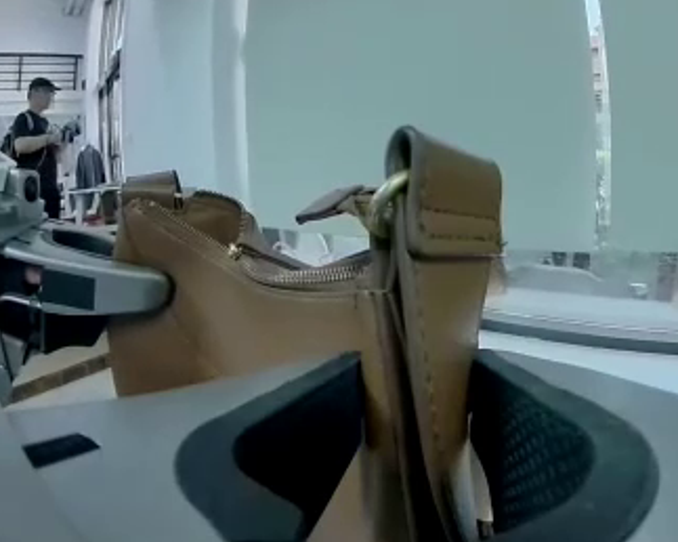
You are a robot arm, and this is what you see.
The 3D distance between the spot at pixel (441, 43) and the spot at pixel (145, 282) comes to one hundred fourteen centimetres.
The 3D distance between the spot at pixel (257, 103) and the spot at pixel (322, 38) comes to fifty-six centimetres.
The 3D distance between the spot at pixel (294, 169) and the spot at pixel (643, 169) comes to one hundred forty-five centimetres.
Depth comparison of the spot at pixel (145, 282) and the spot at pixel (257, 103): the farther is the spot at pixel (257, 103).
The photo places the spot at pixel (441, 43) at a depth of eighty-seven centimetres.
